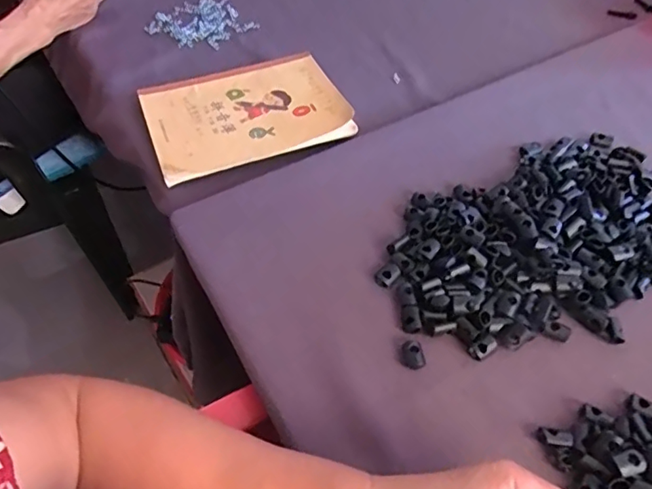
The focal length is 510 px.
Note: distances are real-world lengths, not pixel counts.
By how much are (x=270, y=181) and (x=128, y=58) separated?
27.4 cm

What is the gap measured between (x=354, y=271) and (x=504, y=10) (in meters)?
0.530

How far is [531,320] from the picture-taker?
0.414 meters

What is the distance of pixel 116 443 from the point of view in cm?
29.7

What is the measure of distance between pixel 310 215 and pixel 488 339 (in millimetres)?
182

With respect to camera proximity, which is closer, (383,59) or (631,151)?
(631,151)

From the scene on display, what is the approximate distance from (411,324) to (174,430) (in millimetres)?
194

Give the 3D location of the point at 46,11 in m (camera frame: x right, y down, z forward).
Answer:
(-0.345, -0.288, 0.605)

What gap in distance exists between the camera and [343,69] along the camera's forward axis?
0.619 meters

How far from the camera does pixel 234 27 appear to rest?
0.676 metres

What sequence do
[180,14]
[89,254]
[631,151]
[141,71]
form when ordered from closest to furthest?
[631,151], [141,71], [180,14], [89,254]

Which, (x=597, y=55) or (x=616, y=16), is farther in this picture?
(x=616, y=16)

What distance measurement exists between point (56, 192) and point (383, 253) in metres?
0.531

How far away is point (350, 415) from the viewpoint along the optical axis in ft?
1.202

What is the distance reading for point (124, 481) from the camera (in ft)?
0.952

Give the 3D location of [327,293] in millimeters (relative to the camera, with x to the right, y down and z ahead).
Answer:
(1, 41, 421)

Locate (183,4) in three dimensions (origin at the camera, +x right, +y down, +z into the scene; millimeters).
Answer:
(-200, -335, 701)

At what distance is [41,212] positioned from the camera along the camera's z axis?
2.384 ft

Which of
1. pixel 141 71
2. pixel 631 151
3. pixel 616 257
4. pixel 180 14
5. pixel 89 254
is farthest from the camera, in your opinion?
pixel 89 254

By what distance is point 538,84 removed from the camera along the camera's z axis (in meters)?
0.586

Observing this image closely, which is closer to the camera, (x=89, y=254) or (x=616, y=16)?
(x=616, y=16)

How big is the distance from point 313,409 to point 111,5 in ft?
2.009

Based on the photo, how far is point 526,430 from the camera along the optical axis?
368 mm
